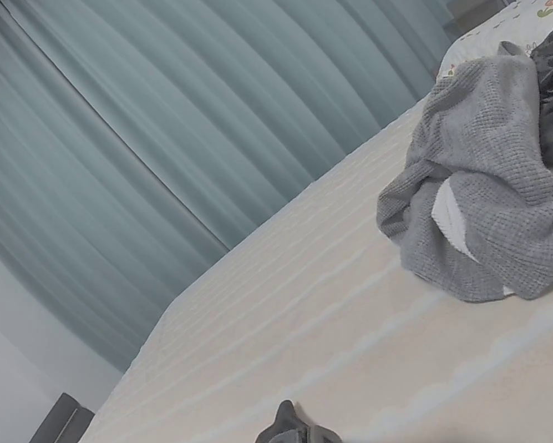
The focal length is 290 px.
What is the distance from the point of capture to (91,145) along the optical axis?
1.537 metres

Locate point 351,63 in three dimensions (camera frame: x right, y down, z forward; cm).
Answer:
(32.4, -72.6, 124.2)

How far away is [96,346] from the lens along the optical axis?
6.786 feet

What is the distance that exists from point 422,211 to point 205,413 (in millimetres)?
340

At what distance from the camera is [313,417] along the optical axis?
0.597ft

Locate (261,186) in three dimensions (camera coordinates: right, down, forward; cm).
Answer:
(-7.4, -17.6, 145.9)

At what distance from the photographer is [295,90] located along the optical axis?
4.308 ft

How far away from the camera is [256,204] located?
148.6cm

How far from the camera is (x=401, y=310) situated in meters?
0.216

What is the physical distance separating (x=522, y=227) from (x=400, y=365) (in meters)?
0.119

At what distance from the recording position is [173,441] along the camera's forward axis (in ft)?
0.995

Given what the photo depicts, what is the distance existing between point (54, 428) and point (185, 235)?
5.452 ft

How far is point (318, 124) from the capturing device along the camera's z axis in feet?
4.385

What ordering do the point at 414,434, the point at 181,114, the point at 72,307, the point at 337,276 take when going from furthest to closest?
the point at 72,307, the point at 181,114, the point at 337,276, the point at 414,434

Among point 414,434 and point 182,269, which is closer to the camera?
point 414,434

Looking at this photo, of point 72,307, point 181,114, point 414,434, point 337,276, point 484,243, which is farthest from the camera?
point 72,307

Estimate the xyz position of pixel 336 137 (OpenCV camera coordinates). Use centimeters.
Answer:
(27.4, -39.7, 133.8)

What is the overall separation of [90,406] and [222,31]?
8.648ft

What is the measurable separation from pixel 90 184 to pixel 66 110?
46.0 cm

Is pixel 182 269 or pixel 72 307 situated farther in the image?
pixel 72 307

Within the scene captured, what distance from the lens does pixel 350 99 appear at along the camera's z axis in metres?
1.284

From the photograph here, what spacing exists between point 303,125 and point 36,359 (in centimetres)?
240.1
